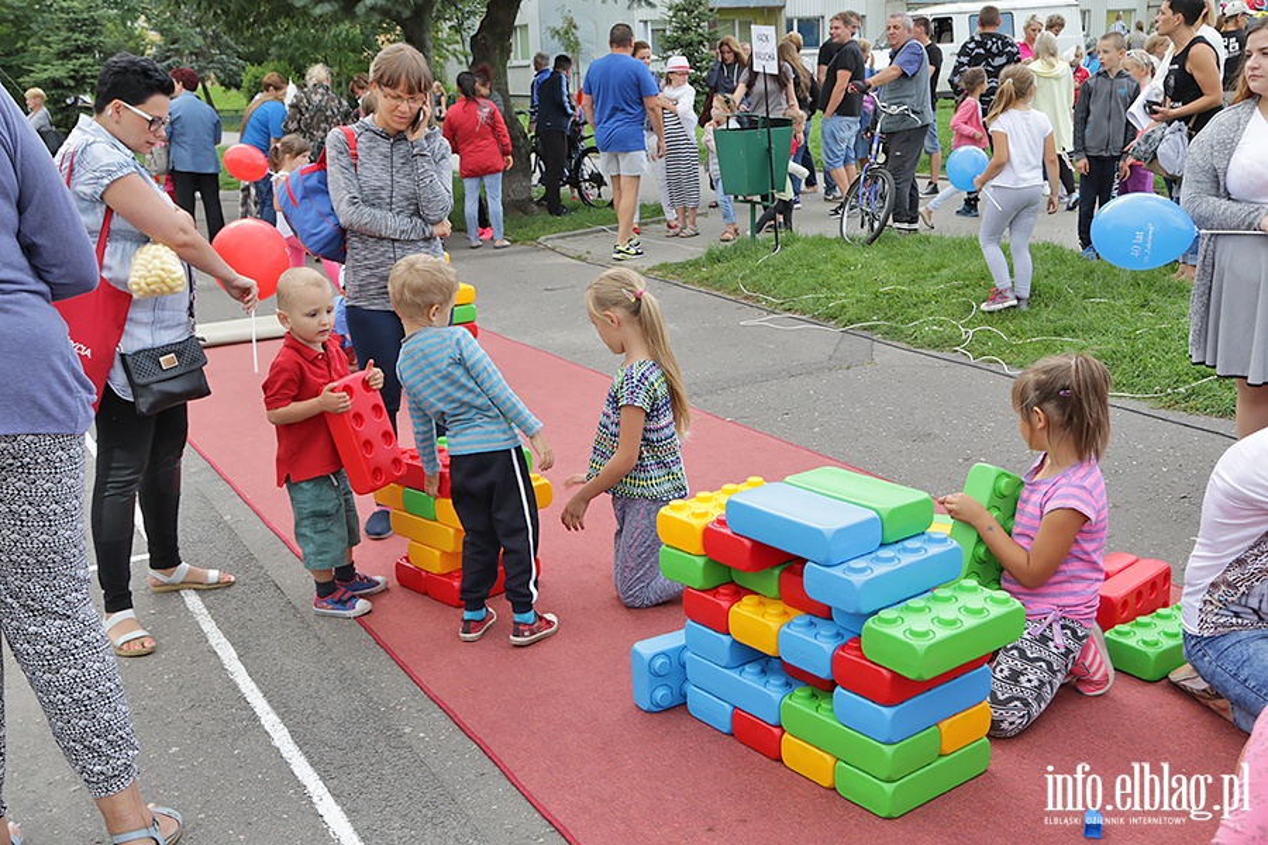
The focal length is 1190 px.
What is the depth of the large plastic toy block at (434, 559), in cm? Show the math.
Edges: (407, 554), (461, 566)
True span ~ 22.5 cm
Span in pixels = sqrt((461 - 407)**2 + (566 - 554)**2) = 55 px
Depth = focal length * true span / span in pixels = 1190 * 22.5 / 55 = 486.8 cm
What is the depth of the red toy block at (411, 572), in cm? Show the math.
Edges: (395, 563), (428, 592)
True span ~ 18.6 cm
Span in pixels = sqrt((428 - 395)**2 + (592 - 563)**2) = 44 px
Depth = focal length * true span / span in pixels = 1190 * 18.6 / 44 = 503.0 cm
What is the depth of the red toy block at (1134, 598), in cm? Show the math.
Edges: (1099, 602), (1172, 573)
True span ~ 28.0 cm
Span in pixels = sqrt((1172 - 1099)**2 + (602 - 573)**2) = 79 px
Depth = focal length * true span / span in pixels = 1190 * 28.0 / 79 = 421.8 cm
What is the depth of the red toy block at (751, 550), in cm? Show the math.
Edges: (708, 523), (782, 564)
True span ~ 25.4 cm
Span in pixels = sqrt((782 - 708)**2 + (564 - 523)**2) = 85 px
Depth = focal length * true span / span in pixels = 1190 * 25.4 / 85 = 355.6 cm
